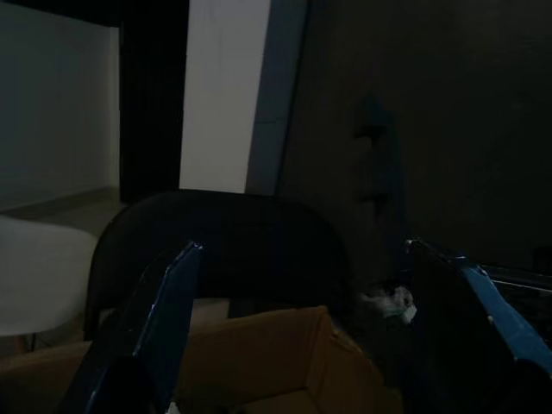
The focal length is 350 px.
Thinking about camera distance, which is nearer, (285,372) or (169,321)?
(169,321)

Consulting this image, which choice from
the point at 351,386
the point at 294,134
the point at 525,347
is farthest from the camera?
the point at 294,134

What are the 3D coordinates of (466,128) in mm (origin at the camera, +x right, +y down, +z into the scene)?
(268, -110, 505)

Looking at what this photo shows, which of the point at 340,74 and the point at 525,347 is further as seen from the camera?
the point at 340,74

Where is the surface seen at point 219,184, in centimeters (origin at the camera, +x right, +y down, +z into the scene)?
(-10.8, -3.7, 63.0)

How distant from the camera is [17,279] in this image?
2.685 ft

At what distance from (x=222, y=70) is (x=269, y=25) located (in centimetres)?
10.4

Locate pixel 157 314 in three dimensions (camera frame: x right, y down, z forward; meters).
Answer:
(-0.026, 0.023, 0.073)

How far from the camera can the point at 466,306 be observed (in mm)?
77

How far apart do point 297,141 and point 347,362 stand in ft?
1.27

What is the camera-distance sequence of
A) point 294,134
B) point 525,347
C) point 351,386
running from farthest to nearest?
point 294,134 → point 351,386 → point 525,347

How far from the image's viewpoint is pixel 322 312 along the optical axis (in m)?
0.55

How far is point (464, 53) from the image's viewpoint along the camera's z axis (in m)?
0.49

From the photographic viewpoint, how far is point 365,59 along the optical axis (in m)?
0.57

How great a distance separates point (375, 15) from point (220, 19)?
0.813ft

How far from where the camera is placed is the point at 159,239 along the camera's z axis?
530 millimetres

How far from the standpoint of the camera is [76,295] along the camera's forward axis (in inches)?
31.72

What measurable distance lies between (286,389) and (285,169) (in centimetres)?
38.9

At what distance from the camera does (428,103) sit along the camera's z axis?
0.53 meters

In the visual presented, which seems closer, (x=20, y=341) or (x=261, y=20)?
(x=261, y=20)

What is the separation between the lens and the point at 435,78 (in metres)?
0.52

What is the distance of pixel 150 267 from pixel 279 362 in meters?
0.51

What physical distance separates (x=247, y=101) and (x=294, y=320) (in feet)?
1.17
